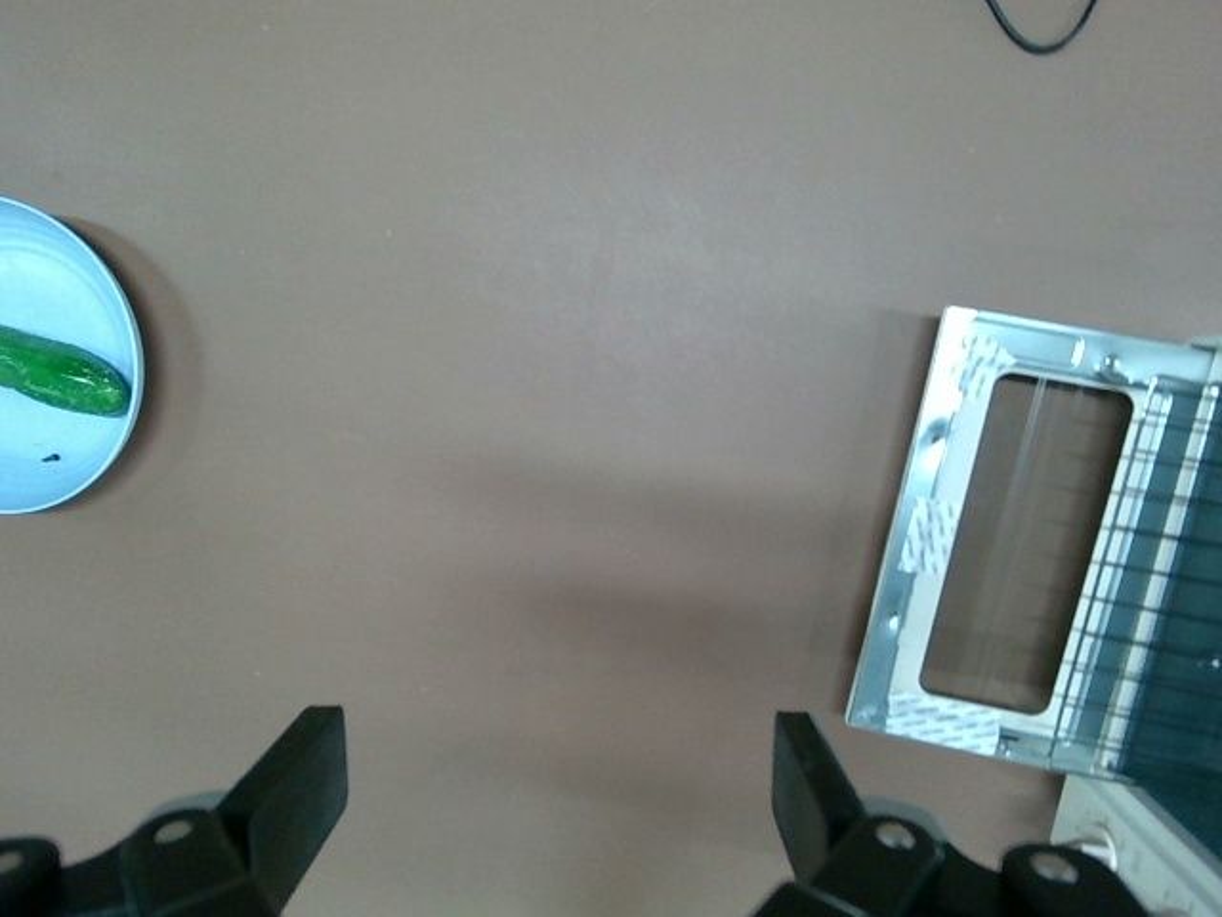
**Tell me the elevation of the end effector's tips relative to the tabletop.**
Around 378 millimetres.

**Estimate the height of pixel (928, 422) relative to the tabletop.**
Around 35 millimetres.

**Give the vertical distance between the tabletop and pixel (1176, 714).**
Around 51 millimetres.

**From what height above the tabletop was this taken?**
Around 524 millimetres.

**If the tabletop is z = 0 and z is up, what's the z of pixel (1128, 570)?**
Around 41 millimetres.

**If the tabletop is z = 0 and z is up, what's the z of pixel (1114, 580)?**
Around 38 millimetres.

